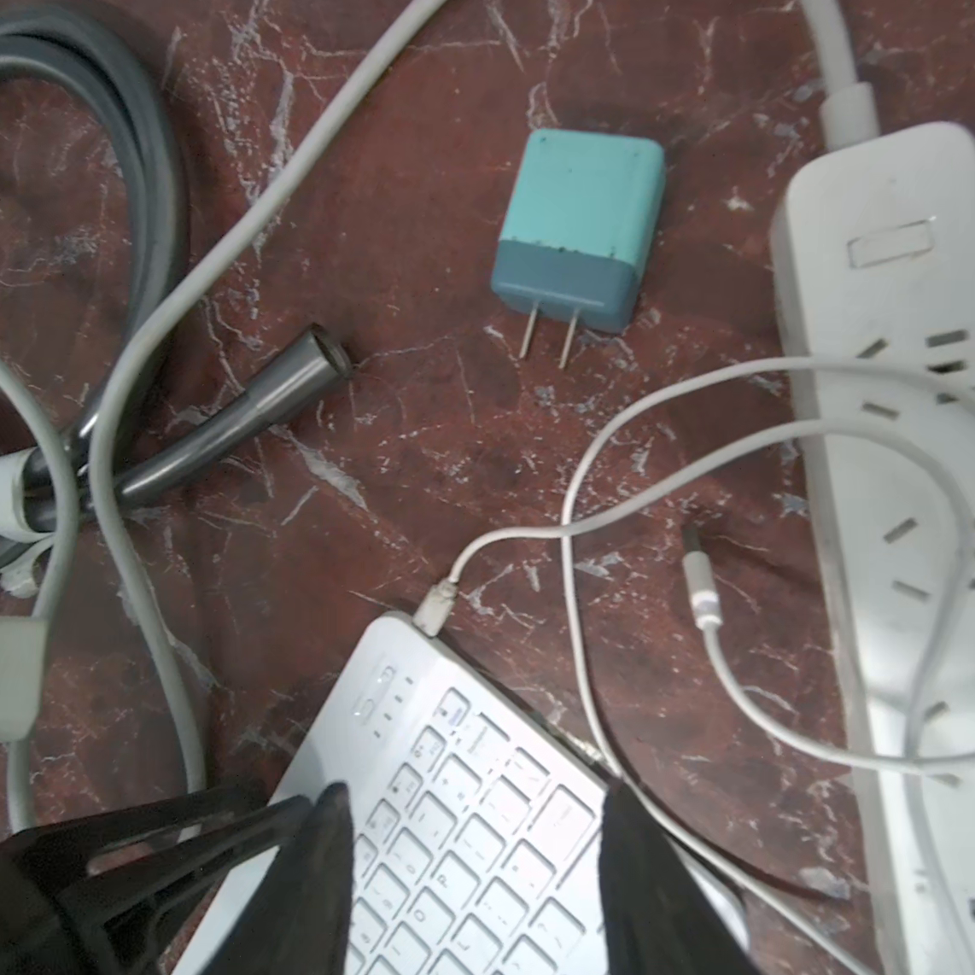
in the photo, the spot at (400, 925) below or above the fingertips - Below.
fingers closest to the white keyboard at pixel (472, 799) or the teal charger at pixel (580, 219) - The white keyboard.
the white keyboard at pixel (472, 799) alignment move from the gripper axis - Left 0.1 cm / down 9.3 cm.
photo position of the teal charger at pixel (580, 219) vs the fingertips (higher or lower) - Higher.
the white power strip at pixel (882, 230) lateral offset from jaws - Right 9.8 cm.
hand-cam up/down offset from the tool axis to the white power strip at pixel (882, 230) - Up 7.7 cm.
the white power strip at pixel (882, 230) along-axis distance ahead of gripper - 8.8 cm.
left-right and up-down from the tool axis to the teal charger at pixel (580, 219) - Right 2.9 cm / up 7.8 cm.
